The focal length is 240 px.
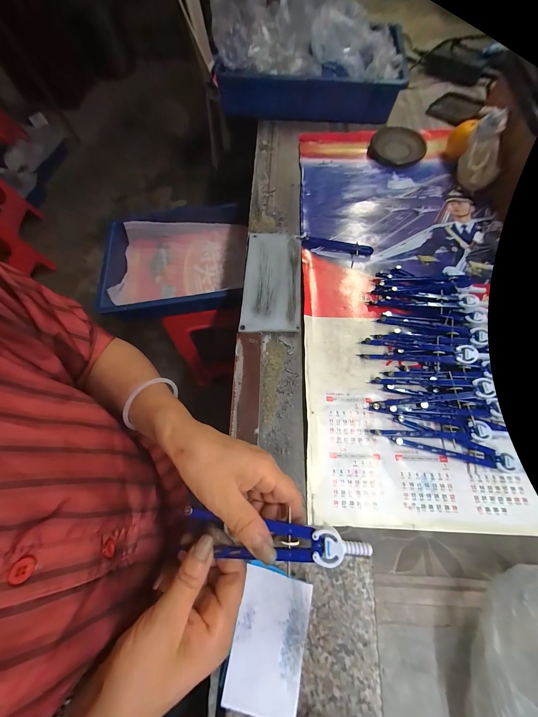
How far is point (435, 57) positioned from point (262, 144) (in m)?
0.533

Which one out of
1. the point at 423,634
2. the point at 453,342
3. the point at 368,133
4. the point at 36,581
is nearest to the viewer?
the point at 36,581

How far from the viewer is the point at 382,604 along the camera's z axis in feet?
0.796

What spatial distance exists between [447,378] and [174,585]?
14.11 inches

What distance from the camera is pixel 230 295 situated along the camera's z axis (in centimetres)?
52.0

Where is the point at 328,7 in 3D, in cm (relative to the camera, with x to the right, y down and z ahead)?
(11.5, -67.5, 45.4)

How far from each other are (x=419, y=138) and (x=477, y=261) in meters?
0.353

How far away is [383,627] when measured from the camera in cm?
23.6

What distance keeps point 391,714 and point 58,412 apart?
0.396 metres

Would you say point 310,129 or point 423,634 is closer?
point 423,634

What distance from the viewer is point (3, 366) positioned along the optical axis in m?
0.157

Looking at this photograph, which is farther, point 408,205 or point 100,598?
point 408,205

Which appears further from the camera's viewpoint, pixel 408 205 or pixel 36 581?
pixel 408 205

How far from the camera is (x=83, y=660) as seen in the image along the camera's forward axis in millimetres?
161

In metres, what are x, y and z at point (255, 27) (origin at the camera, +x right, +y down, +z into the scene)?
(-0.027, -0.668, 0.476)

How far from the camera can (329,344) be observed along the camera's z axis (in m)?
0.353

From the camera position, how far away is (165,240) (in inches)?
26.40

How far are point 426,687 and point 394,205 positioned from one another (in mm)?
658

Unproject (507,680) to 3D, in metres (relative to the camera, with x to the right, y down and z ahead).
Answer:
(0.190, 0.257, 0.188)

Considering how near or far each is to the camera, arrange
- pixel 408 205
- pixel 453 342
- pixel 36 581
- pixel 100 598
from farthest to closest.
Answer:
pixel 408 205, pixel 453 342, pixel 100 598, pixel 36 581

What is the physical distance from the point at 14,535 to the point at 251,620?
0.211 meters

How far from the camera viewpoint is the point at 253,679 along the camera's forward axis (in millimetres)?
204

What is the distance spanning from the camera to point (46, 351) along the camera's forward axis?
20.0 centimetres
